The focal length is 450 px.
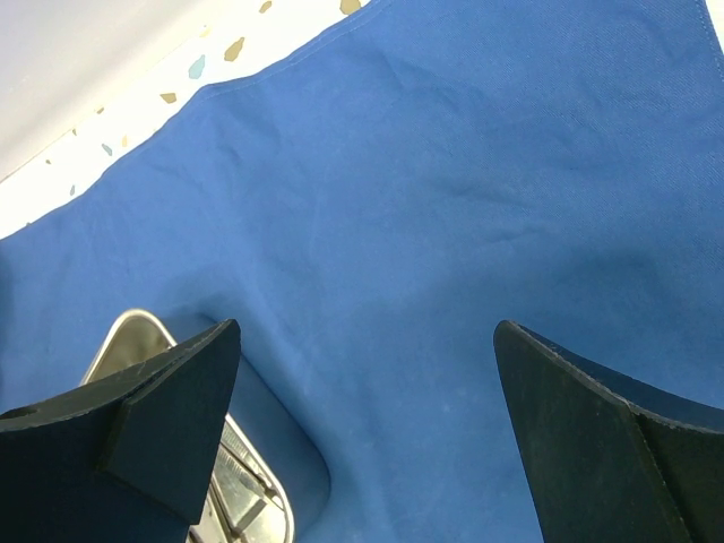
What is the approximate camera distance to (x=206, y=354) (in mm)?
120

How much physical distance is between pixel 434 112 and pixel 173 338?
170mm

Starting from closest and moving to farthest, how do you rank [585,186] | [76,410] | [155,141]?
[76,410]
[585,186]
[155,141]

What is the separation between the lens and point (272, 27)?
253 mm

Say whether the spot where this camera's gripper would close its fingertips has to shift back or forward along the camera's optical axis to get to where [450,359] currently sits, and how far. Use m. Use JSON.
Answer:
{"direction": "forward", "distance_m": 0.054}

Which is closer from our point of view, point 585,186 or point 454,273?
point 585,186

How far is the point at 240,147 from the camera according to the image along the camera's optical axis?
0.26 metres

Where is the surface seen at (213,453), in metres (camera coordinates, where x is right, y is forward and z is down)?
(-0.045, 0.125, 0.049)

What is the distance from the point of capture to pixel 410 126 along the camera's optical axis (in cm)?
20.9

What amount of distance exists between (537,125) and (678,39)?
0.05 metres

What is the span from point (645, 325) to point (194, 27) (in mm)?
303

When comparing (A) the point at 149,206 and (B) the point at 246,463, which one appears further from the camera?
(A) the point at 149,206

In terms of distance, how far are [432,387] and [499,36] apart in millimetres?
158

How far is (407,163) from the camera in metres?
0.21

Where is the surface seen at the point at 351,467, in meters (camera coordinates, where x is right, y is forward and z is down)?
(-0.010, 0.229, 0.098)

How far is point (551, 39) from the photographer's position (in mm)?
180

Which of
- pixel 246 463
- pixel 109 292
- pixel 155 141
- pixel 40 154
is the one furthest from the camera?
pixel 40 154

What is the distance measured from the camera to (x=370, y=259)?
220mm

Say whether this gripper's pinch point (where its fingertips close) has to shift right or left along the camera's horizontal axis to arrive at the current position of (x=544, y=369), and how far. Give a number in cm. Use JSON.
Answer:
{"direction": "right", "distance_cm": 4.4}

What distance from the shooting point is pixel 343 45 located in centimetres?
22.4

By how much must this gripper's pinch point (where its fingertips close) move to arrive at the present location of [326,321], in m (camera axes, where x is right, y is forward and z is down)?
(-0.022, 0.084, 0.005)

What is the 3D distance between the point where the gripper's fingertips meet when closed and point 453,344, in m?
0.07

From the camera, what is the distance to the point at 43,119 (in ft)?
1.16

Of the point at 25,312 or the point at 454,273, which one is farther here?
the point at 25,312

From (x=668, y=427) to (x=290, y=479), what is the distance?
178 mm

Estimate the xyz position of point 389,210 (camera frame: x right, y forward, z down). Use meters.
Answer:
(0.009, 0.215, -0.033)

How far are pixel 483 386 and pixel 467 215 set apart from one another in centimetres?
7.6
